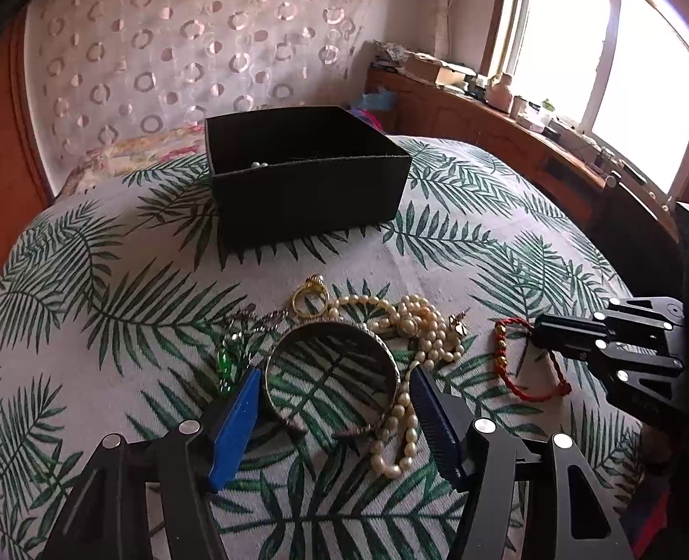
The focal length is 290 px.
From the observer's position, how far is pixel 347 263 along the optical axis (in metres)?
0.181

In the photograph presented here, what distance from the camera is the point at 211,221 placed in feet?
0.638

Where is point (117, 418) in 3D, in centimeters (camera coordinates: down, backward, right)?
(6.5, -9.3, -11.0)

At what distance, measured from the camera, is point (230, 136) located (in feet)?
0.714

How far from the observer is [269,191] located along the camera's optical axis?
0.500 feet

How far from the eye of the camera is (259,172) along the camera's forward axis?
5.54 inches

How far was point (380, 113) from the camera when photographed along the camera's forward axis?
64.51 inches

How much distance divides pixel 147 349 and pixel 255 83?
6.783 feet

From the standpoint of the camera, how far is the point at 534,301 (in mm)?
183

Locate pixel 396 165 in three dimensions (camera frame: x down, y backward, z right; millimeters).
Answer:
(-76, -176, 34)

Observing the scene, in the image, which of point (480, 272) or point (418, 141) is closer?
point (480, 272)

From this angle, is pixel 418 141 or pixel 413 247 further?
pixel 418 141

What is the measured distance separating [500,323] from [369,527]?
13.5 cm

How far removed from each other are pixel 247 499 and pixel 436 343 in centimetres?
11.7

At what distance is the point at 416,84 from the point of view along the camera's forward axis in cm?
146.4

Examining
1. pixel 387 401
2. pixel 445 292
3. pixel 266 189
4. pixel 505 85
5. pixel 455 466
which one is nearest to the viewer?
pixel 455 466

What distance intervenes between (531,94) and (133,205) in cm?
198.0
